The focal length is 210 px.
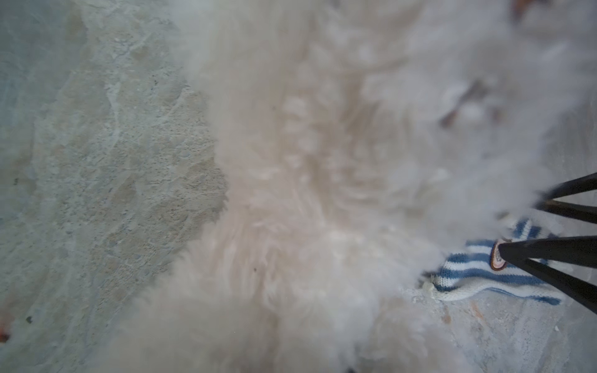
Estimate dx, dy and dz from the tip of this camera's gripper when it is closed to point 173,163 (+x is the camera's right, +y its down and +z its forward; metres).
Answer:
(-0.092, -0.077, 0.074)

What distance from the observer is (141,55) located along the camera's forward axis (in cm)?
17.2

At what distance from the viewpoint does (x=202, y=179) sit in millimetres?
172

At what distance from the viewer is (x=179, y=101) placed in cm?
17.5

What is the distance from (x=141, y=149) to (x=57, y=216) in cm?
6.9

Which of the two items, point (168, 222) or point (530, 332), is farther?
point (530, 332)

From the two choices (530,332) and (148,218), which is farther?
(530,332)

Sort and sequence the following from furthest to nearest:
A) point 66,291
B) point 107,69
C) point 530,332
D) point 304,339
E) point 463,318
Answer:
1. point 530,332
2. point 463,318
3. point 107,69
4. point 66,291
5. point 304,339

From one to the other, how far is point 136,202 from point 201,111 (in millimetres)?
85

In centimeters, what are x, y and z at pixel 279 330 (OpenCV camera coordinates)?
(-0.3, 3.8, 6.3)

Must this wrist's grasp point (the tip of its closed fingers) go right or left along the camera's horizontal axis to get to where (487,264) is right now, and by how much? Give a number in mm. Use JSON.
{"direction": "right", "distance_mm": 218}

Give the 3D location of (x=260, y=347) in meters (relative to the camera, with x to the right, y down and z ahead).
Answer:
(-0.008, 0.041, 0.061)

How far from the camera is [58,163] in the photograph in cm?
14.9

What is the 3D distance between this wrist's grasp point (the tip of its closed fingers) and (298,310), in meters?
0.035

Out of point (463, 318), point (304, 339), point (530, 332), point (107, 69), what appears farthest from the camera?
point (530, 332)

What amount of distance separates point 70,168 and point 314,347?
0.197m

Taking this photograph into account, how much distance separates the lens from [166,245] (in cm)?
16.0

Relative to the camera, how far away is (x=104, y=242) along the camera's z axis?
150mm

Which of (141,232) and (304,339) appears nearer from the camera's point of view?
(304,339)

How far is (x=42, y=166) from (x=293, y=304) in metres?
0.200

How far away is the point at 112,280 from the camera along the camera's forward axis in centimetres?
14.9

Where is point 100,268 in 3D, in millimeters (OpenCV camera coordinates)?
(-133, 46, 148)

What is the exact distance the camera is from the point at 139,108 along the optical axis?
0.547 ft

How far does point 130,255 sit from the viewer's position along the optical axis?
0.503ft

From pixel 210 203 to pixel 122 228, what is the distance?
6.4cm

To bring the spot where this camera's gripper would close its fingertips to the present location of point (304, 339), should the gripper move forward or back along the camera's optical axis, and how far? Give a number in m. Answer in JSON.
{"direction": "back", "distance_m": 0.031}
